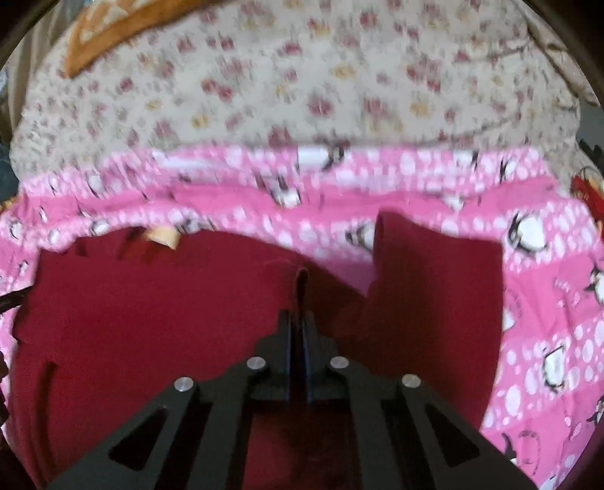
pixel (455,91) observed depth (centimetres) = 18
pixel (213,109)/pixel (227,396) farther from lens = pixel (213,109)
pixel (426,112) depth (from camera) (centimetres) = 20
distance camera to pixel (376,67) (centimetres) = 20
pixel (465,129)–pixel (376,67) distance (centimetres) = 13
